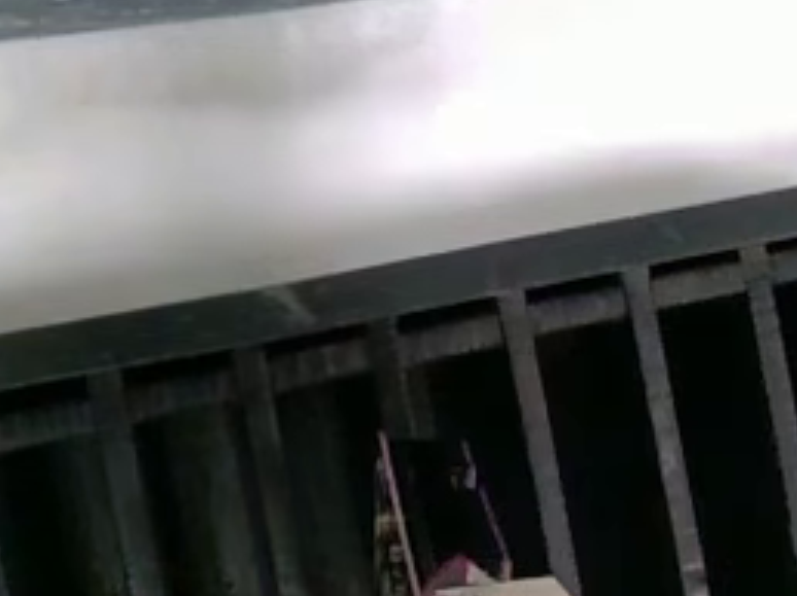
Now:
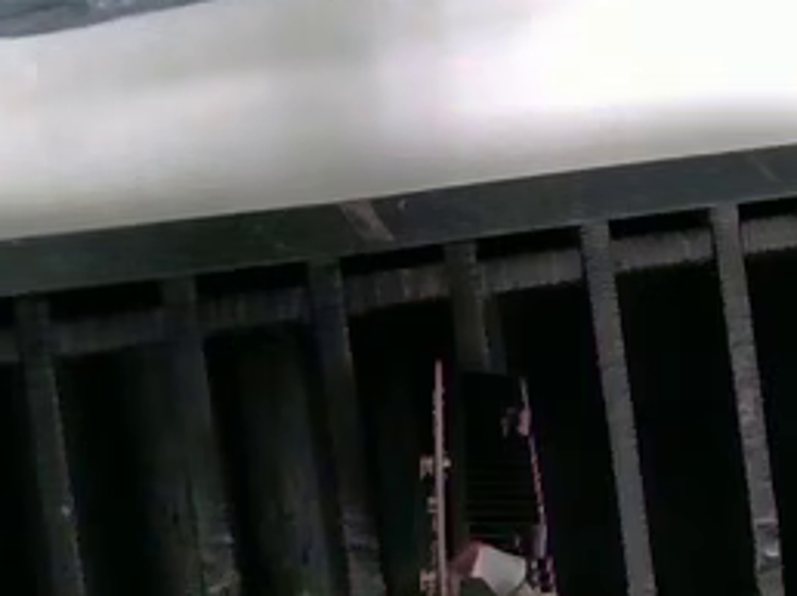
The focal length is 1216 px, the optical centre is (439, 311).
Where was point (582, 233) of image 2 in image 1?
[499, 302]
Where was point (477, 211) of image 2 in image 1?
[395, 289]
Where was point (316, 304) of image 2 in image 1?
[242, 386]
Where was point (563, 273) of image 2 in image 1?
[483, 339]
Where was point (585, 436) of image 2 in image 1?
[514, 497]
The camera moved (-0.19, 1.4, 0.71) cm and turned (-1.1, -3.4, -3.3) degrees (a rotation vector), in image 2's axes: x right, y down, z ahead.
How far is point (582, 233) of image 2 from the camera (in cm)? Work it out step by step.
Same point in image 1: (499, 302)
Lens distortion: small
Without the rotation = (499, 302) rotated by (1.1, 3.4, 3.3) degrees = (573, 284)
Disparity in y = 284 - 233 = 51 px
Pixels from centre = 284 - 311 = -27 px
Depth = (focal length · move down - pixels from centre · move ahead) / disparity = (1216 · 1.4 - (-27) · 0.71) / 51 = (1702.4 - (-19.17)) / 51 = 1721.57 / 51 = 33.8 cm
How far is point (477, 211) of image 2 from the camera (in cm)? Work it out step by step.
Same point in image 1: (395, 289)
Lens distortion: small
Without the rotation = (395, 289) rotated by (1.1, 3.4, 3.3) degrees = (469, 265)
Disparity in y = 265 - 211 = 54 px
Pixels from centre = 265 - 311 = -46 px
Depth = (focal length · move down - pixels from centre · move ahead) / disparity = (1216 · 1.4 - (-46) · 0.71) / 54 = (1702.4 - (-32.66)) / 54 = 1735.06 / 54 = 32.1 cm
